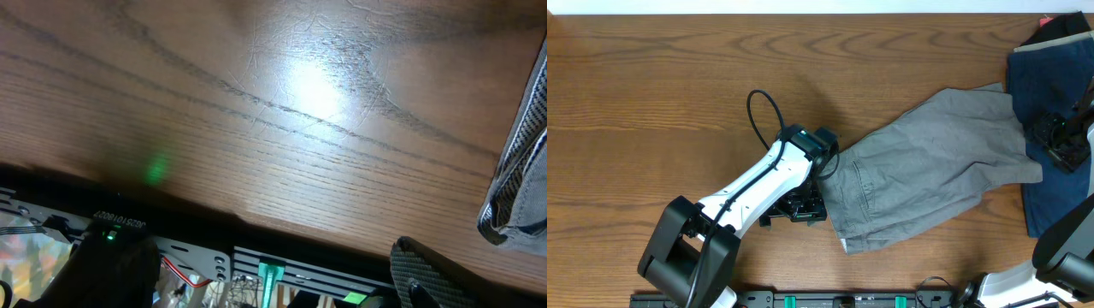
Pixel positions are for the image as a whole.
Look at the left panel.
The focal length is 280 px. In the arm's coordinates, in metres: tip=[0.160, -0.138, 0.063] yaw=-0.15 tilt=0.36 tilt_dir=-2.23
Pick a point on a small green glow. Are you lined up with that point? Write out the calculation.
Small green glow: pixel (155, 167)
Spot straight below the gripper: (299, 119)
Offset right in the image ≈ -0.105 m
Offset up in the image ≈ -0.060 m
Image right, in the arm's axes = (cos(yaw), sin(yaw)) = (cos(-0.15), sin(-0.15)) = (0.989, -0.149)
Image up, in the arm's axes = (-sin(yaw), cos(yaw)) = (0.149, 0.989)
Move = offset right * image right + offset up * image up = -0.105 * (0.989, -0.149) + (-0.060) * (0.149, 0.989) = (-0.113, -0.044) m
Goal = tip + move = (0.160, -0.138) + (-0.113, -0.044) = (0.047, -0.182) m
Distance to move = sqrt((-0.113)^2 + (-0.044)^2) = 0.121 m
Lined up (within 0.02 m)? 0.121 >= 0.02, so no
